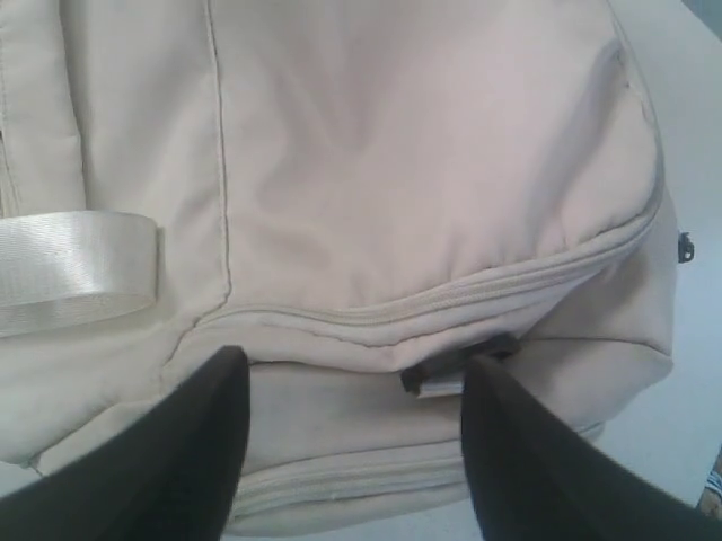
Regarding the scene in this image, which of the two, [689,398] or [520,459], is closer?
[520,459]

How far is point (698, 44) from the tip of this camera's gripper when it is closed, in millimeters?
550

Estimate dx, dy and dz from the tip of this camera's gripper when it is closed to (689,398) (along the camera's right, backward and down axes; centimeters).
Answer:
(27.5, -34.7, 9.5)

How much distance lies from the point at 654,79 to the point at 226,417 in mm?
520

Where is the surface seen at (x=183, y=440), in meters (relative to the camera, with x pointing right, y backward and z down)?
(-0.025, -0.080, 0.028)

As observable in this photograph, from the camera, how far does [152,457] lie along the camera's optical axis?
75 millimetres

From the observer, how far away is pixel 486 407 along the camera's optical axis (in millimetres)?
102

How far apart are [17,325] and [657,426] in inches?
17.97

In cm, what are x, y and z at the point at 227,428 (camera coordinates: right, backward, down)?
(-2.4, -10.0, 3.3)

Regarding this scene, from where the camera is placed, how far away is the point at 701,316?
48.0 cm

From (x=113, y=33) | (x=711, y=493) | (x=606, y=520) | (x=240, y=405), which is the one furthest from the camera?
(x=711, y=493)

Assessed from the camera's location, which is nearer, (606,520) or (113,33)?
(606,520)

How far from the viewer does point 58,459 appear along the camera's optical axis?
0.783 ft

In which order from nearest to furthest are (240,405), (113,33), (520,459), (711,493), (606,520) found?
(606,520)
(520,459)
(240,405)
(113,33)
(711,493)

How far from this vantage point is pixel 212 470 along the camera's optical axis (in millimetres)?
93

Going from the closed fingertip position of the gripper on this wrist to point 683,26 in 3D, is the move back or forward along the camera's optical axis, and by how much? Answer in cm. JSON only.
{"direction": "forward", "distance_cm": 39.4}

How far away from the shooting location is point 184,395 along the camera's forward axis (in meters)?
0.094

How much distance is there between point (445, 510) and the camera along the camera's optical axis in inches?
15.61

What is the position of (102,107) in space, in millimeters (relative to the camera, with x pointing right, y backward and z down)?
(-132, -288, -71)

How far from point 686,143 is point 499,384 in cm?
49.0

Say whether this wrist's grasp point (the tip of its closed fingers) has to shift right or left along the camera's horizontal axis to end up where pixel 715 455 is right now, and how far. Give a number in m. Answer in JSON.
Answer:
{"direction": "right", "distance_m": 0.298}

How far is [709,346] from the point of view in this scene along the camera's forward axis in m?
0.479

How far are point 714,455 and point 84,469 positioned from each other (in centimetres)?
53.6

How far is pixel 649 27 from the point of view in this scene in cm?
50.2

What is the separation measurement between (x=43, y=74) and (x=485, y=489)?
0.283 m

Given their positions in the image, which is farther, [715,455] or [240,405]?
[715,455]
